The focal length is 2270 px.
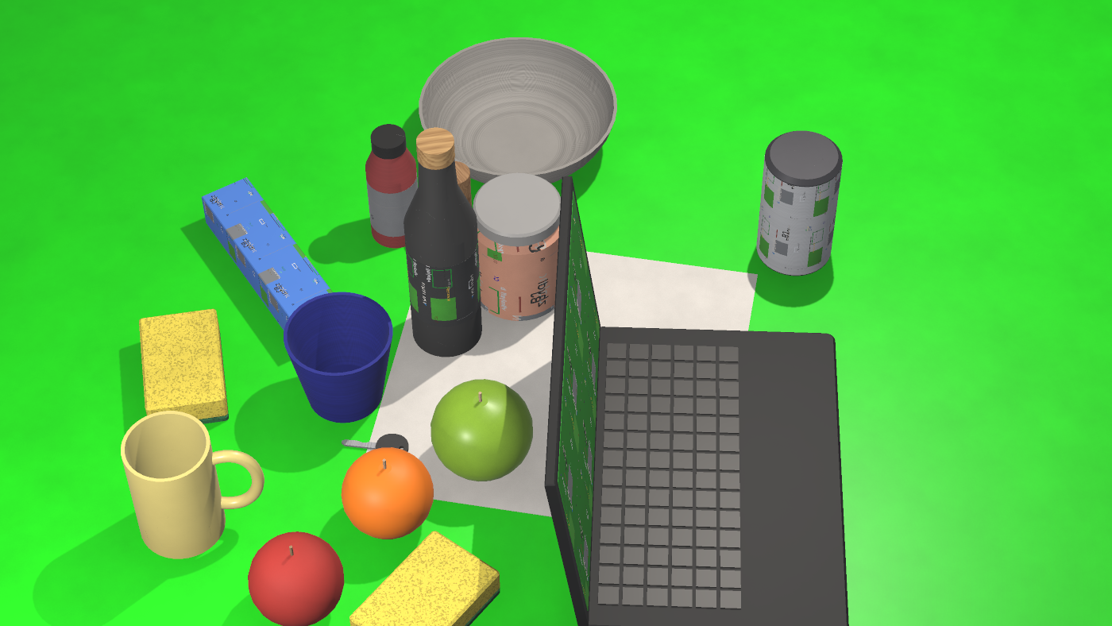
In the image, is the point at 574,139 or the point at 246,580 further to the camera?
the point at 574,139

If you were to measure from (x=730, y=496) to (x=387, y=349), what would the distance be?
302 mm

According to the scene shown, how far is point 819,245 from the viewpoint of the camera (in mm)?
1970

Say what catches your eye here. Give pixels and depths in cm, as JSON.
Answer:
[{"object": "laptop", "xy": [691, 466], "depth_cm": 184.7}, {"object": "sponge", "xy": [184, 365], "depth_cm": 189.7}]

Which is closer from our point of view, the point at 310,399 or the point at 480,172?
the point at 310,399

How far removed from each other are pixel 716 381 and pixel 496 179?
0.252 metres

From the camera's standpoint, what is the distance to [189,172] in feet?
6.839

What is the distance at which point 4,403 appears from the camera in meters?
1.911

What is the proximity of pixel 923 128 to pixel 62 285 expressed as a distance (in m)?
0.800

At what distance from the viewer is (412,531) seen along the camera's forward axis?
179.7 centimetres

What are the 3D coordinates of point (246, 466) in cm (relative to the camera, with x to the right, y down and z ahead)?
(-24.1, 12.0, 177.0)

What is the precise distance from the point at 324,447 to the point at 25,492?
24.5 cm

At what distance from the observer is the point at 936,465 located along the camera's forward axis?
186.3 centimetres

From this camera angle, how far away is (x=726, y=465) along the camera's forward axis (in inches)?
72.72

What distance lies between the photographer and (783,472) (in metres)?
1.844

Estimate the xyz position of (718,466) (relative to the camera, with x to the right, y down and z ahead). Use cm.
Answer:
(13.2, 12.5, 184.8)

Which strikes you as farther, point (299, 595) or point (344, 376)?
point (344, 376)

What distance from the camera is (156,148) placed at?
2.105 meters
